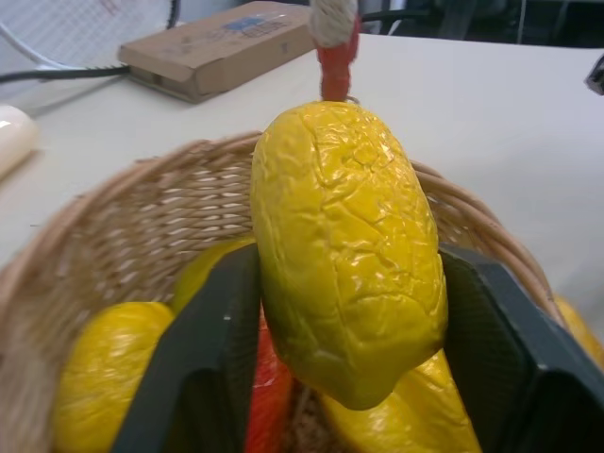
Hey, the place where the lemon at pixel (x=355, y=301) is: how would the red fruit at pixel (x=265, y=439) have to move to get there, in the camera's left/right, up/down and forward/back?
2.4 cm to the right, then 7.0 cm up, then 7.6 cm back
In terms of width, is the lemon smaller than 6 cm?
Yes
